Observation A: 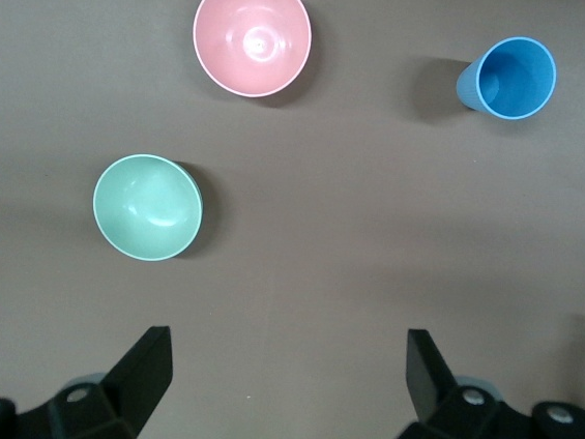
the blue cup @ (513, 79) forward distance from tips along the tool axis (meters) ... 0.333
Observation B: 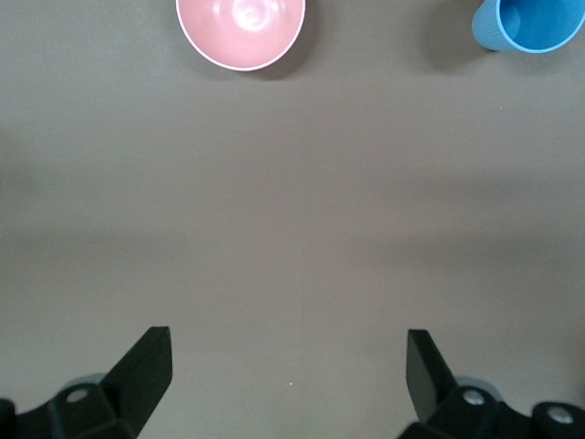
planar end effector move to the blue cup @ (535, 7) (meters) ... 0.245 right, 0.225 up
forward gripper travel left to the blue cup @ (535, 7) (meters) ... 0.286
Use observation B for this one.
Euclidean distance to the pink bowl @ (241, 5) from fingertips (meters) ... 0.406
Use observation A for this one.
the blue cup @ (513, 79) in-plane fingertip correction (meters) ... 0.247 right, 0.158 up
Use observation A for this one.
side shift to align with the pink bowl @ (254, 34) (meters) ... 0.067 left
